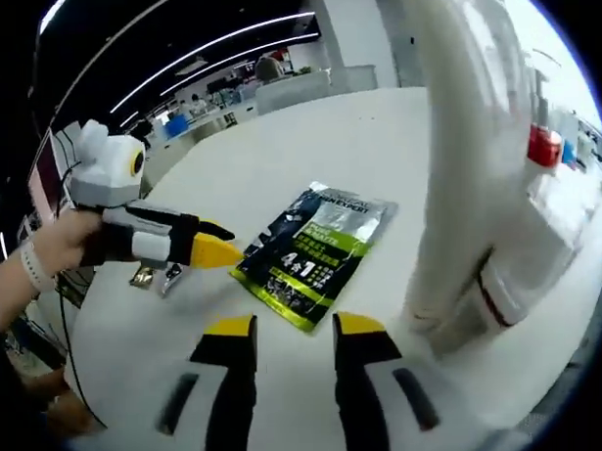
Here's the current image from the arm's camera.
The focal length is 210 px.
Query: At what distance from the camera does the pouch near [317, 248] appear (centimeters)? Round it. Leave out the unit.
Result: 19
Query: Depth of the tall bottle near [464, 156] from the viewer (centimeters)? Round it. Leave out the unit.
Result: 3
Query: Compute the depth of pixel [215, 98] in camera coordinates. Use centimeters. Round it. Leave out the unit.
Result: 403
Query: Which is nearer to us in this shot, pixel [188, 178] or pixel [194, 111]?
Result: pixel [188, 178]
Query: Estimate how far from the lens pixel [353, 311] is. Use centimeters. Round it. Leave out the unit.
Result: 14
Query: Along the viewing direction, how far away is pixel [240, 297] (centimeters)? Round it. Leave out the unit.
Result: 17
